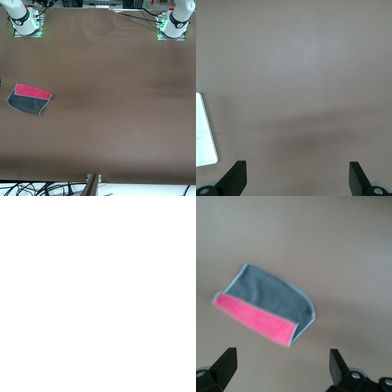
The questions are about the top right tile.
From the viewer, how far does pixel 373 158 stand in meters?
0.554

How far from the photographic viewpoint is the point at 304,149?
0.573m

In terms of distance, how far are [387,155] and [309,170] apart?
0.876ft

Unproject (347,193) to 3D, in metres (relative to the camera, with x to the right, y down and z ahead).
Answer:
(0.183, 0.329, 0.579)

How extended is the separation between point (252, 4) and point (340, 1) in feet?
0.863

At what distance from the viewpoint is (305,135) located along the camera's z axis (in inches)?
22.29

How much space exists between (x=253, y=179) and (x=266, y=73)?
1.186ft

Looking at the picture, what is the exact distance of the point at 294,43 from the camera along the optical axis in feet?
1.745

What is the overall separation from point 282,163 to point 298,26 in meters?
0.442

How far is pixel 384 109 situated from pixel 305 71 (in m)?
0.283

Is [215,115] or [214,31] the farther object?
[215,115]

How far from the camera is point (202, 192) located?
0.106m

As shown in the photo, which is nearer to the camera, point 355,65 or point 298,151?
point 355,65

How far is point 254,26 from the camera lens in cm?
53.7

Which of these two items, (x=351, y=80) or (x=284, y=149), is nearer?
(x=351, y=80)

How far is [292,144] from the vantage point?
1.886 ft

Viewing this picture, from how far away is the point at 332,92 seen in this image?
54.0 centimetres

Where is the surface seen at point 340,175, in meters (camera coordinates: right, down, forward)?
(0.157, 0.262, 0.573)

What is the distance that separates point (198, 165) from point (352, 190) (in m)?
0.622

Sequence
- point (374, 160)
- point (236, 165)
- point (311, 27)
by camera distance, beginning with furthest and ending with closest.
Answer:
point (374, 160)
point (311, 27)
point (236, 165)

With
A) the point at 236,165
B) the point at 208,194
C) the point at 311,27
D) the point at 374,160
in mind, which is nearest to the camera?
the point at 208,194

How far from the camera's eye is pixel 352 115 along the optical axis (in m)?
0.543

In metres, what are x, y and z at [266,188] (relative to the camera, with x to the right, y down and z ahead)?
(-0.094, 0.312, 0.605)
